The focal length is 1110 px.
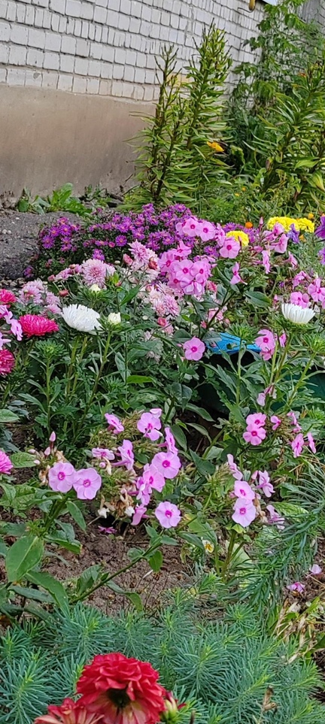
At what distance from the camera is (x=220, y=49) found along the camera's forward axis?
22.7ft

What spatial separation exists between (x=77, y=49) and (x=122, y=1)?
77cm

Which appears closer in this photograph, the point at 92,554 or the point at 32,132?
the point at 92,554

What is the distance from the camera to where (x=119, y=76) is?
24.4 feet

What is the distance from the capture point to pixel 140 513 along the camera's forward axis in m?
2.15

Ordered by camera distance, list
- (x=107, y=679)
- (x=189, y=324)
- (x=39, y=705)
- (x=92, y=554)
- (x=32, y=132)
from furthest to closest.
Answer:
(x=32, y=132) > (x=189, y=324) > (x=92, y=554) > (x=39, y=705) > (x=107, y=679)

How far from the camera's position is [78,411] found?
289cm

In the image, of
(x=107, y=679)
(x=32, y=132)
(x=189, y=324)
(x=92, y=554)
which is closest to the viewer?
(x=107, y=679)

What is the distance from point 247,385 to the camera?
295cm

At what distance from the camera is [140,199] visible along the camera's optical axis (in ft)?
19.7

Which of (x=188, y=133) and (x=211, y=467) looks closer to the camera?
(x=211, y=467)

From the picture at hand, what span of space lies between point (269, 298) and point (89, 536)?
108 centimetres

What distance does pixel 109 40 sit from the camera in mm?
7093

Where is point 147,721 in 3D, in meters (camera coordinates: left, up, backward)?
(0.01, -0.34, -1.05)

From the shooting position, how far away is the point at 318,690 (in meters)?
2.41

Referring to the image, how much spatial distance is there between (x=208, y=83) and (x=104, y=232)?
8.71 ft

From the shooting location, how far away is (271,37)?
1018 centimetres

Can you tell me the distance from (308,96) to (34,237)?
192cm

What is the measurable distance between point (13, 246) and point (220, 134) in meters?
3.13

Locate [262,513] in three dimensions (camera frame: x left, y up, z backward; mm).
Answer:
(-251, -382, -2793)

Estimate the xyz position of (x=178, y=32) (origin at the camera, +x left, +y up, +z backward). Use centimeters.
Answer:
(-12, 252, -859)

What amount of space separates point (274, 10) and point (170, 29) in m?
1.89

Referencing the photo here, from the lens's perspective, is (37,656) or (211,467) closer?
(37,656)
